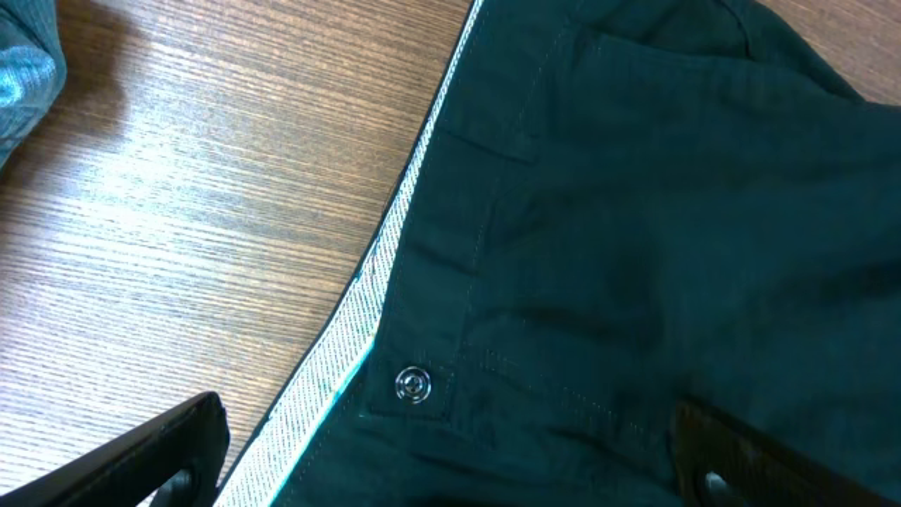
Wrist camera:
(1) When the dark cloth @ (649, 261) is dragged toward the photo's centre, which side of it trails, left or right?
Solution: right
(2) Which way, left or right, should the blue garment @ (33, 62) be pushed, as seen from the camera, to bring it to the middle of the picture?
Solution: right
